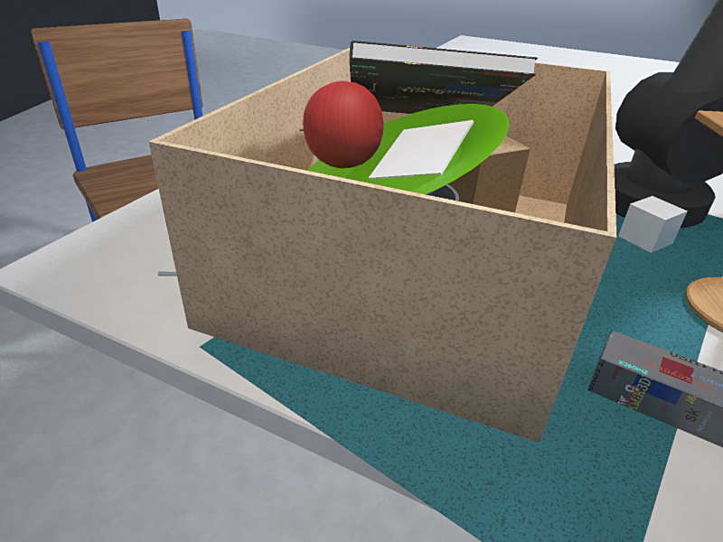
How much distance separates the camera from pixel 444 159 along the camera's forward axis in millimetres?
415

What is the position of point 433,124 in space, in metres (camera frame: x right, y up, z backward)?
(0.070, 0.143, -0.493)

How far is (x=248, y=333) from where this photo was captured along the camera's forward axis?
1.372 feet

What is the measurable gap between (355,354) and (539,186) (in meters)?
0.408

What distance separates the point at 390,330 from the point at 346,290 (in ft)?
0.138

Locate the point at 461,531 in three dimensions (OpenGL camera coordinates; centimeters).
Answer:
(22.3, -58.2, -113.3)

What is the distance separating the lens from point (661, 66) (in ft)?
4.525

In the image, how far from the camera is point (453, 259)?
1.009 ft

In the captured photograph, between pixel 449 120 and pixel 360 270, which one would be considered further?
pixel 449 120

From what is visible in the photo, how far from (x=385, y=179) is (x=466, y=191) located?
0.168 metres

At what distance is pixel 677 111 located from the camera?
0.568m

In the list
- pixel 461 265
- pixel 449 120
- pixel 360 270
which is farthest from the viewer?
pixel 449 120

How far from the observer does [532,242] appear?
28.2cm

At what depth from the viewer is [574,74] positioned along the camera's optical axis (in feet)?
1.913

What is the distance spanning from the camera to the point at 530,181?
66.6 centimetres

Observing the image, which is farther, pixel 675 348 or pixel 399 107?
pixel 399 107

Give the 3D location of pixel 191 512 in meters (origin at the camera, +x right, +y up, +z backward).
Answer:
(-0.385, -0.546, -1.147)

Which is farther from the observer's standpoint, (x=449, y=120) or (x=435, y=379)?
(x=449, y=120)

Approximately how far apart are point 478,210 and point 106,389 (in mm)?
1436

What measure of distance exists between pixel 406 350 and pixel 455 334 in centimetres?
4.2

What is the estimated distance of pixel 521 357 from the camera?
1.072 feet

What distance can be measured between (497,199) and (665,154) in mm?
197

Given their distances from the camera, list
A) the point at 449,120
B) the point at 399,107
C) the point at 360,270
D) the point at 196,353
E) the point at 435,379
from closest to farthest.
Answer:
the point at 360,270
the point at 435,379
the point at 196,353
the point at 449,120
the point at 399,107
